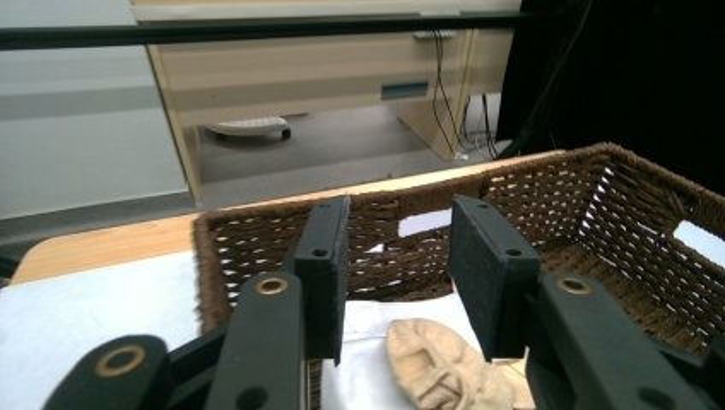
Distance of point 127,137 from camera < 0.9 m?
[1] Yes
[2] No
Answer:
[2] No
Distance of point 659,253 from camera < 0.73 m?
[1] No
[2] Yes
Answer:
[2] Yes
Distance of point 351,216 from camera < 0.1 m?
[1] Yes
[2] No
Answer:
[2] No
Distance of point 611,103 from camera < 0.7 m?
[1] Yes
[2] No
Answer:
[2] No
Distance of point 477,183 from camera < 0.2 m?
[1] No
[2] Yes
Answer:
[1] No
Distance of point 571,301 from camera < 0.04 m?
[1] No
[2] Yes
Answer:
[1] No
